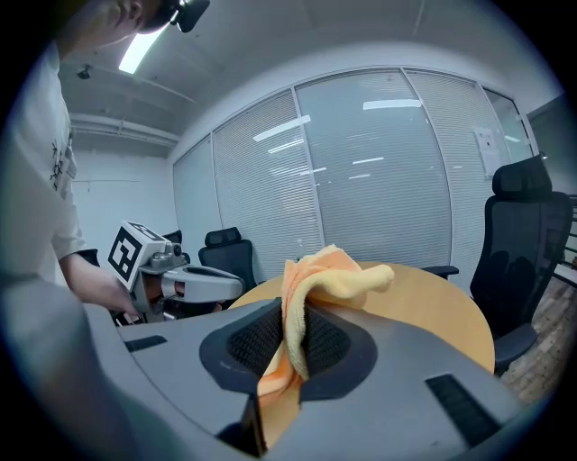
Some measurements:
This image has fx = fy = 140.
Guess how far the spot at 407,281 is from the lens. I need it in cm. It's about 47.9cm away.
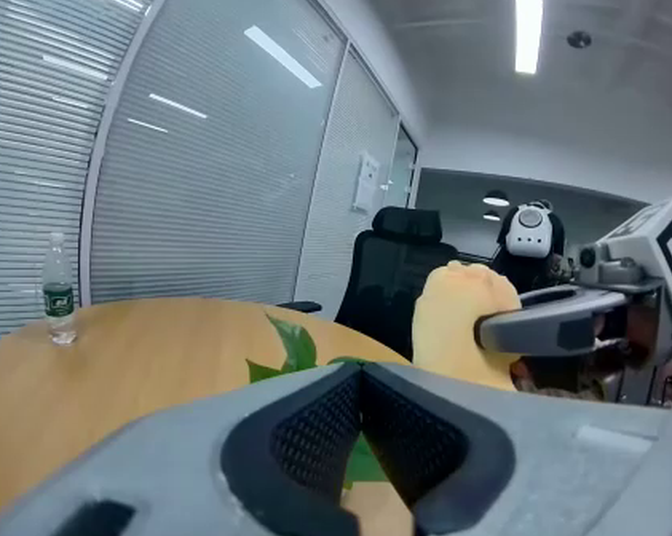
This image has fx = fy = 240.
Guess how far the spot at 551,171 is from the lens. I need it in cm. It's about 214.1cm away.
